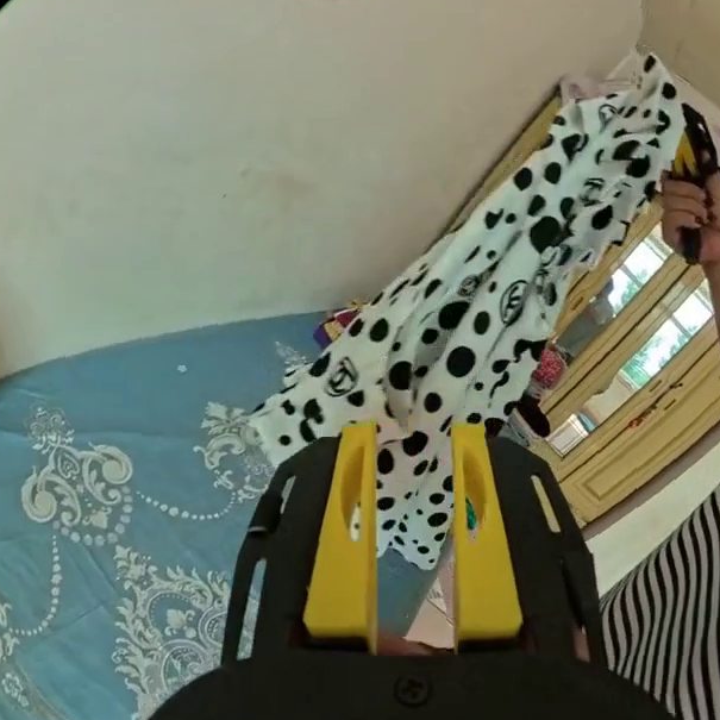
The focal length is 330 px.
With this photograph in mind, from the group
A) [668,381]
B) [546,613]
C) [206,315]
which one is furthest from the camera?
[668,381]

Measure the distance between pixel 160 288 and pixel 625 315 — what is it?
5.579 feet

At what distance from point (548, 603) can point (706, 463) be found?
193.2 centimetres

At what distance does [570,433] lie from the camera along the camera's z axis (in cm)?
140.2

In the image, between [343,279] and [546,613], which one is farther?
[343,279]

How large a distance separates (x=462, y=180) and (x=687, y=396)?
4.750ft

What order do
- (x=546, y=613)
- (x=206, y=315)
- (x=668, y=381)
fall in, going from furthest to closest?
(x=668, y=381)
(x=206, y=315)
(x=546, y=613)

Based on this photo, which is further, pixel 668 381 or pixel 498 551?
pixel 668 381

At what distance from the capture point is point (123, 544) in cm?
38.8

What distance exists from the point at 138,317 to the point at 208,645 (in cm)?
67.9

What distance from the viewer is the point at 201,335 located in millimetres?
867

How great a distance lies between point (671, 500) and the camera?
106.2cm

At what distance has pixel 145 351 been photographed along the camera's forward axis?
71.7 cm

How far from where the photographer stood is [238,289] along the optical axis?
35.98 inches

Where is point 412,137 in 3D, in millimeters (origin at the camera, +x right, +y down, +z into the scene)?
(137, -728, 966)

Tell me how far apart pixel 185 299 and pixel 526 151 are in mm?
1538

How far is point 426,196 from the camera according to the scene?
1285mm

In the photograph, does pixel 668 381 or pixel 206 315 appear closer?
pixel 206 315

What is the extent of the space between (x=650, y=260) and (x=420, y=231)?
1.06m

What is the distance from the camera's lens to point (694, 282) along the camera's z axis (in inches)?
39.62

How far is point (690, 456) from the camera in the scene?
106.3cm

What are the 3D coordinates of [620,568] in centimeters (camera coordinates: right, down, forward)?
(144.6, 110.3, 121.4)

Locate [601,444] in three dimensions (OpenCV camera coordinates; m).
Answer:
(1.169, 0.363, 1.297)
